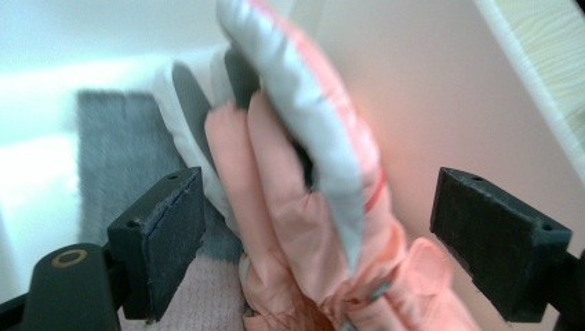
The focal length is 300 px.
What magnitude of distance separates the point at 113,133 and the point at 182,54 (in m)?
0.076

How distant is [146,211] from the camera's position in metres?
0.069

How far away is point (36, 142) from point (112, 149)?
4.0cm

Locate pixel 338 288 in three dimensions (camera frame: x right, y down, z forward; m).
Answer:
(0.019, 0.051, 0.125)

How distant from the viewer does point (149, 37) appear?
0.675 feet

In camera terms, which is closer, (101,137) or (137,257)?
(137,257)

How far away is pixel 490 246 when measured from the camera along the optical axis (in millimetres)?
75

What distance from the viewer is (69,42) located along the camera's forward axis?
186 millimetres

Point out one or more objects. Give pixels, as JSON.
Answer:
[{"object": "pink glove", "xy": [304, 228]}]

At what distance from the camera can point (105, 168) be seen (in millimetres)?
183

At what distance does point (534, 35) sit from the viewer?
40.4 cm

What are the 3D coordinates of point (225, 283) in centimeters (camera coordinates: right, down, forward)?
(-4.2, 7.3, 18.5)

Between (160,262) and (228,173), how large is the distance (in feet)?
0.249

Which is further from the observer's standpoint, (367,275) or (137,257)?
(367,275)

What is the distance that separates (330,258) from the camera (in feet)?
0.350

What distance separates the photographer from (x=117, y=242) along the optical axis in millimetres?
64

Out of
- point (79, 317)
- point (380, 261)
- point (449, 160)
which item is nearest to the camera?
point (79, 317)

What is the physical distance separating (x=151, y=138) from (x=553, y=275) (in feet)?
0.670
